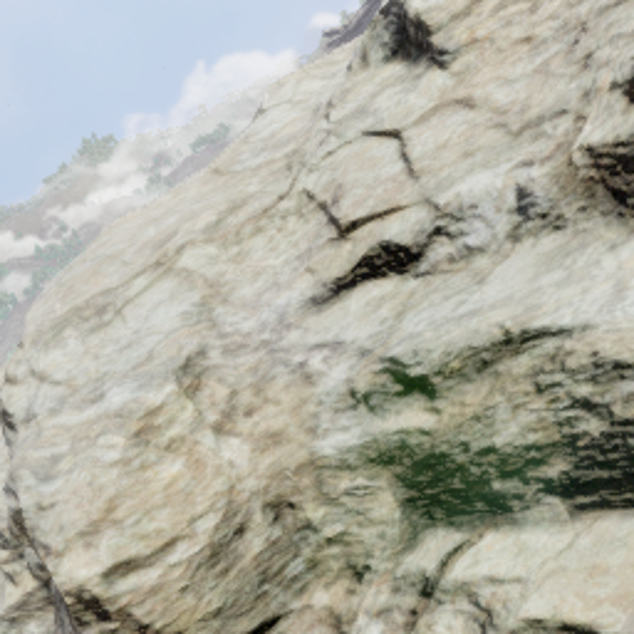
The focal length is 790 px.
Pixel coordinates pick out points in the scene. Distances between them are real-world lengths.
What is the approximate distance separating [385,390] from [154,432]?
1082 millimetres

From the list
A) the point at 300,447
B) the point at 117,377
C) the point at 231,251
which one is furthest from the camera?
the point at 231,251

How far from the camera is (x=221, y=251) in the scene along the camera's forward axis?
14.8 feet

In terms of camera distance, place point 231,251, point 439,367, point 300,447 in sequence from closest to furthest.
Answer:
1. point 439,367
2. point 300,447
3. point 231,251

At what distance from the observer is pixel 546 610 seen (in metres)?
3.01

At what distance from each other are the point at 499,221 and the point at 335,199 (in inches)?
36.7

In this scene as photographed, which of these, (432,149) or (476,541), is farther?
(432,149)

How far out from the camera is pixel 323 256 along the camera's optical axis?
12.9 ft

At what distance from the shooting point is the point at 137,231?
5.10 m

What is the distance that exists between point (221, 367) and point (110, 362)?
644mm

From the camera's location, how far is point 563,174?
10.7 ft

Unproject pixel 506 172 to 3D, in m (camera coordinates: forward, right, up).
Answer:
(3.42, 0.75, 0.61)

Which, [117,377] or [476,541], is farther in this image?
[117,377]

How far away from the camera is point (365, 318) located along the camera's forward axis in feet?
12.1

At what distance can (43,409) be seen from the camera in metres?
4.11

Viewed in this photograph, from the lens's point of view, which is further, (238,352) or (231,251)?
(231,251)

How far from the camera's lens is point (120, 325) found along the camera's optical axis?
4.31 metres

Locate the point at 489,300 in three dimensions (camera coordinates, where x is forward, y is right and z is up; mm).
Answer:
(3242, 633, 79)

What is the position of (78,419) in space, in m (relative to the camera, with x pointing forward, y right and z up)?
(3.86, -1.21, -0.51)

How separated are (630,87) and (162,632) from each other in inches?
110

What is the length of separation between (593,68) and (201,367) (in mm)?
2134

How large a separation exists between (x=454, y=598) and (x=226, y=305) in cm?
175

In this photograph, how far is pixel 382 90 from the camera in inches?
174
